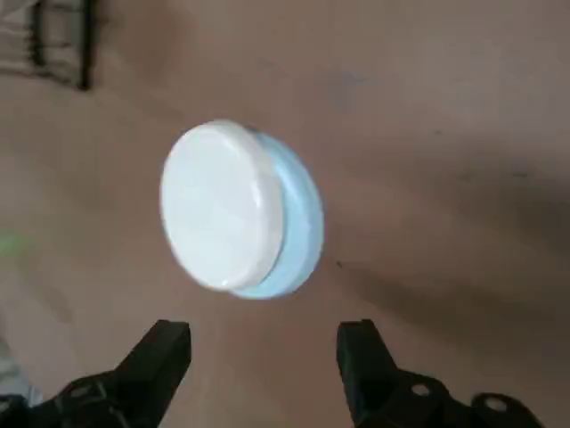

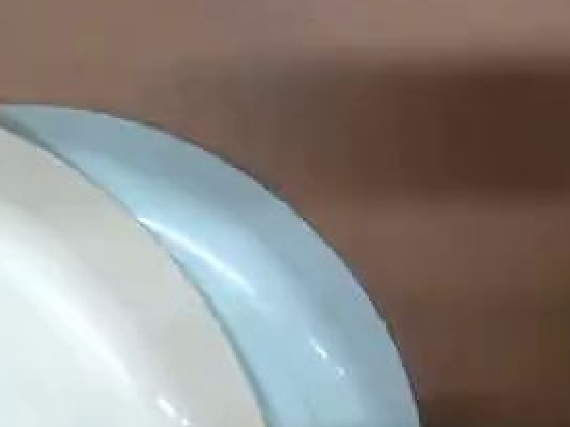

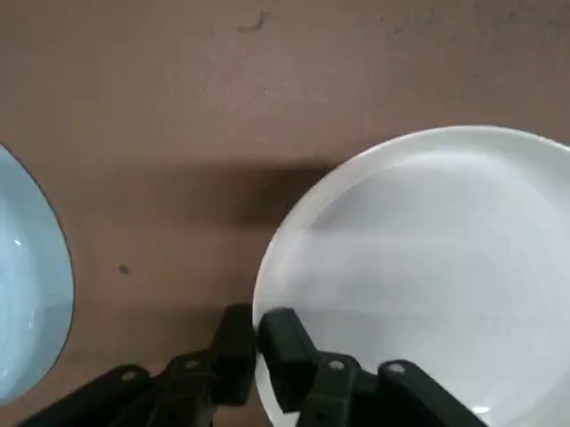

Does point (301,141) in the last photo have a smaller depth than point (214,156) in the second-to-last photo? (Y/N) Y
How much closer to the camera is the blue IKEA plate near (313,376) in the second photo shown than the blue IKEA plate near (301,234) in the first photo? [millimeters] 144 mm
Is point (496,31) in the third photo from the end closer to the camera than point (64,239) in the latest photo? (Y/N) N
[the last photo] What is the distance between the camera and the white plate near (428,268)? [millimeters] 160 mm
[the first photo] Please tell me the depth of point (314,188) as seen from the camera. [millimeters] 320 mm
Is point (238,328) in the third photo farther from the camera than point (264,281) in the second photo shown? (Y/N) N
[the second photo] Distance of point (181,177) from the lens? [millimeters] 176 mm
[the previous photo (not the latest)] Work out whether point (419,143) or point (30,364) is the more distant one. Point (419,143)
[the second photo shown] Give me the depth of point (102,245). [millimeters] 153 mm
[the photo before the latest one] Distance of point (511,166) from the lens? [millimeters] 173 mm
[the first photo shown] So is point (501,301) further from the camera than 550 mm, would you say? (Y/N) N
